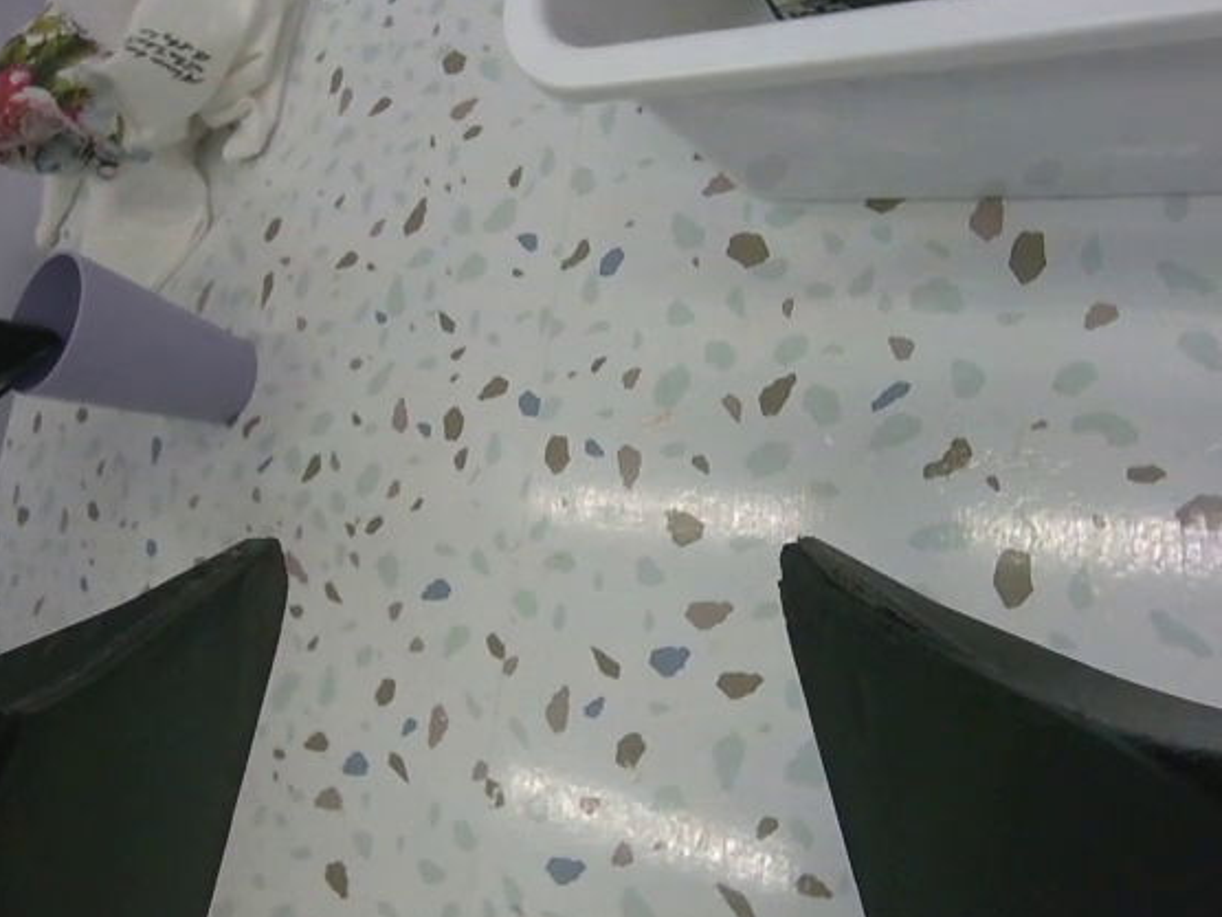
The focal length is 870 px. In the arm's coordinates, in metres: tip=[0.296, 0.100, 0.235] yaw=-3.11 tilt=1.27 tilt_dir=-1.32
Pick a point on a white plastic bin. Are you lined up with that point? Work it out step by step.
White plastic bin: pixel (1062, 86)
Spot straight below the gripper: (875, 647)
Error right in the picture: about 0.093 m
Error up in the picture: about 0.132 m
Picture right, in the arm's axes = (cos(yaw), sin(yaw)) = (cos(-3.11), sin(-3.11)) = (-1.000, -0.032)
Picture up, in the arm's axes = (-sin(yaw), cos(yaw)) = (0.032, -1.000)
Move = error right * picture right + error up * picture up = 0.093 * (-1.000, -0.032) + 0.132 * (0.032, -1.000) = (-0.089, -0.135) m
Goal = tip + move = (0.296, 0.100) + (-0.089, -0.135) = (0.207, -0.035) m
Length of the move = sqrt((-0.089)^2 + (-0.135)^2) = 0.162 m
Lined up (within 0.02 m)? 0.162 >= 0.02, so no
